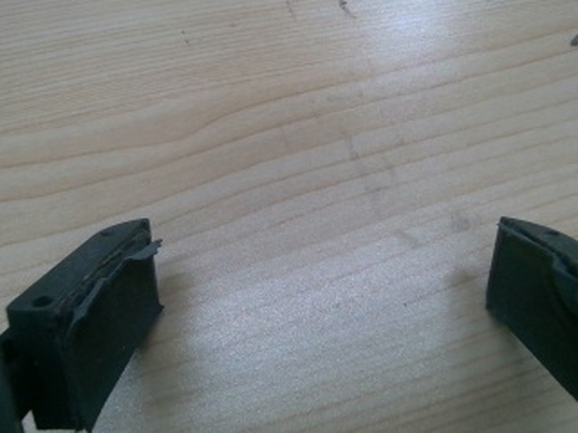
<question>So how far away from us is pixel (371, 127) in this picture?
1. 0.09 metres
2. 0.06 metres
3. 0.13 metres
4. 0.19 metres</question>
<answer>3.</answer>
<question>distance camera pixel (31, 183)
1. 0.12 metres
2. 0.43 metres
3. 0.22 metres</question>
<answer>1.</answer>
<question>Looking at this photo, what's the depth of pixel (421, 266)?
1. 0.50 metres
2. 0.23 metres
3. 0.11 metres</question>
<answer>3.</answer>
<question>Need depth of pixel (262, 80) from the camera.
1. 0.14 metres
2. 0.09 metres</question>
<answer>1.</answer>
<question>i need the depth for pixel (331, 80)
1. 0.20 metres
2. 0.14 metres
3. 0.28 metres
4. 0.10 metres</question>
<answer>2.</answer>
<question>If you measured straight from pixel (262, 80) to pixel (31, 183) with a ruler, what would you get?
1. 0.08 metres
2. 0.14 metres</question>
<answer>1.</answer>
<question>Seen from the camera, which is farther off, pixel (472, 215) or pixel (60, 17)?
1. pixel (472, 215)
2. pixel (60, 17)</question>
<answer>2.</answer>
